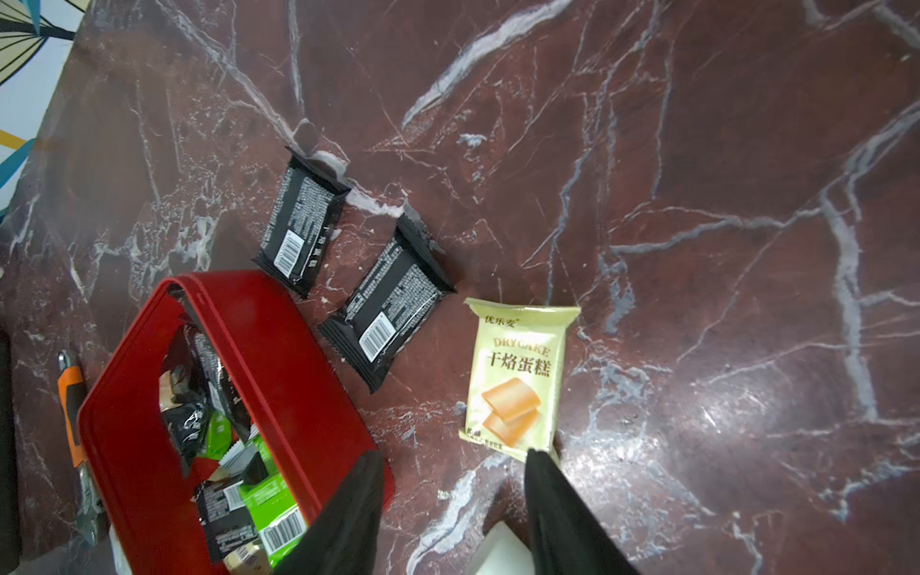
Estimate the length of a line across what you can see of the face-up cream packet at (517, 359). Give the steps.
True span ≈ 7.1 cm
Edges: (510, 455), (522, 305)
Span in the image = √((522 - 510)² + (455 - 305)²) = 150 px
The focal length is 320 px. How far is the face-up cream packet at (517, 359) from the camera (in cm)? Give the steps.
Distance = focal length × true span / span in the image = 320 × 7.1 / 150 = 15.1 cm
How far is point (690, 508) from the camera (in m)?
0.148
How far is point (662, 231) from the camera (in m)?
0.145
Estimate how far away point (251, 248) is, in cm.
24.6
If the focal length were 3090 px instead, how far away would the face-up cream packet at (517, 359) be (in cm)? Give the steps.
Distance = focal length × true span / span in the image = 3090 × 7.1 / 150 = 146.3 cm
